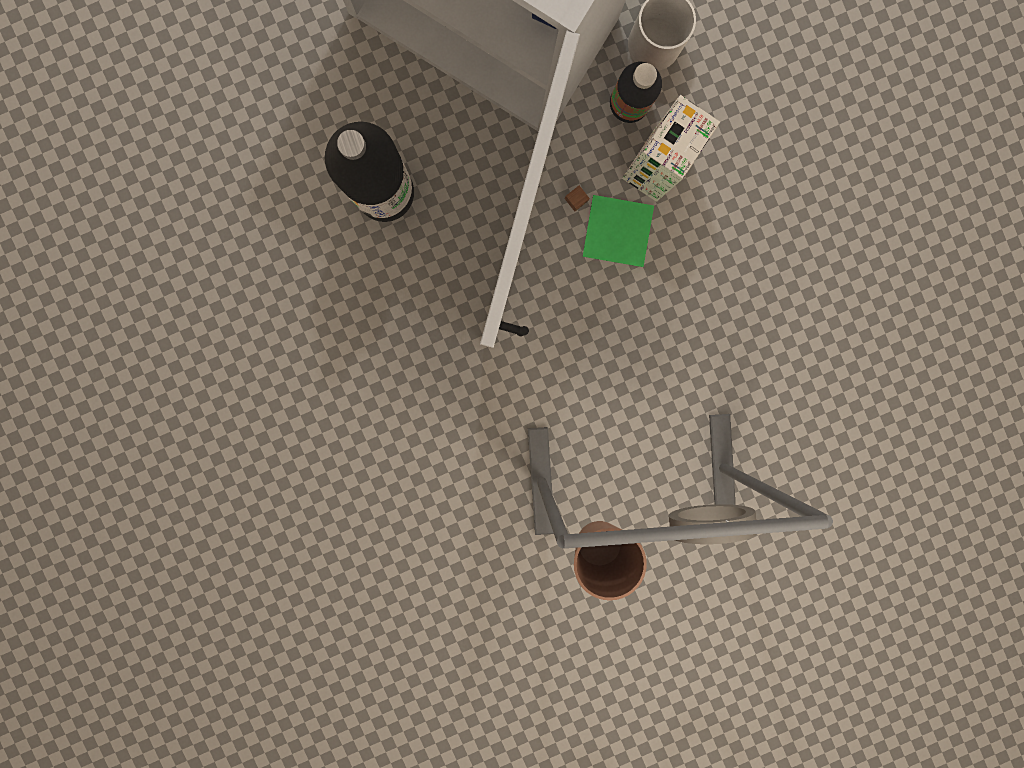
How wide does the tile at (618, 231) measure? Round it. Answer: 0.1 metres
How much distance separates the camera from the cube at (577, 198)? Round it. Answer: 1.3 metres
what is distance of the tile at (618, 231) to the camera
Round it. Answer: 1.3 metres
